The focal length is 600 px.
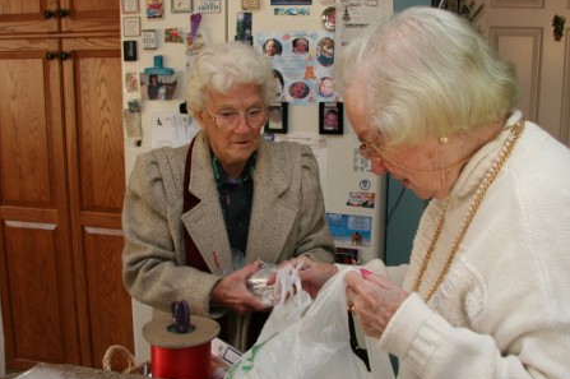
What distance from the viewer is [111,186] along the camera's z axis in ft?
8.99

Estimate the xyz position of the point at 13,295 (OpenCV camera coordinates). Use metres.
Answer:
(-1.34, 0.52, 3.00)

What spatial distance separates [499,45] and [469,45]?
219 centimetres

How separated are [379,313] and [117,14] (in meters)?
2.18

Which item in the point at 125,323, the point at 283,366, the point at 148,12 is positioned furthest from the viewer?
the point at 125,323

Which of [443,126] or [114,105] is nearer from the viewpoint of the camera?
[443,126]

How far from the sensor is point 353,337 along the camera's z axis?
1.14m

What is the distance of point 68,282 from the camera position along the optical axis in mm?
2879

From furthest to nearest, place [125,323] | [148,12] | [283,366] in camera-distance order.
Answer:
[125,323]
[148,12]
[283,366]

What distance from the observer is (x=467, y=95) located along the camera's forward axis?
2.77ft

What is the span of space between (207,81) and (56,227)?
169 centimetres

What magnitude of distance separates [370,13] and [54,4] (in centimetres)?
150

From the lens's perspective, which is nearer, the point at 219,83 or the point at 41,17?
the point at 219,83

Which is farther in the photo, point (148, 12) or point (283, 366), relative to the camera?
point (148, 12)

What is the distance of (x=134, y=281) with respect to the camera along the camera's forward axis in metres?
1.52

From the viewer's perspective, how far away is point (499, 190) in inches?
32.7

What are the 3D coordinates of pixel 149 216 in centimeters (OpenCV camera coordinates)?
(-35, 7, 155)

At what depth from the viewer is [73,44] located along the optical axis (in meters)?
2.70

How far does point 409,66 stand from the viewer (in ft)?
2.80

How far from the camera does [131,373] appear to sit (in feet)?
3.84

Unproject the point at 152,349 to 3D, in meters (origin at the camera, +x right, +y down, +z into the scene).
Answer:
(-0.23, 0.28, 1.07)

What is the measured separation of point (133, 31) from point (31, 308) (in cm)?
150

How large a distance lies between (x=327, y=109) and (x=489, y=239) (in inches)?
55.7
